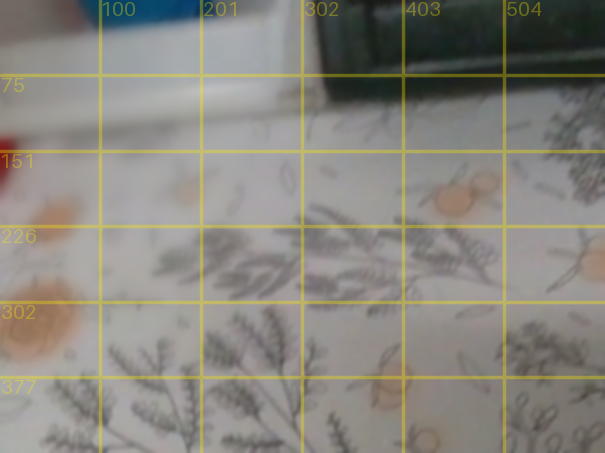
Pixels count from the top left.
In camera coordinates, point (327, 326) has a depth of 23 centimetres.
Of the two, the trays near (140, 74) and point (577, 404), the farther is the trays near (140, 74).
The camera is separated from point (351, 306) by 24 centimetres.
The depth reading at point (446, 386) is 21 centimetres.
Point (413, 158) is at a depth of 26 centimetres.
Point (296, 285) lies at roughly 24 centimetres from the camera.
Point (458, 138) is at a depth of 26 centimetres.
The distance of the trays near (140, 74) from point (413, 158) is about 9 centimetres.
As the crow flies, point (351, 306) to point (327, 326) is 1 centimetre.
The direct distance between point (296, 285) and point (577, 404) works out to 9 centimetres.
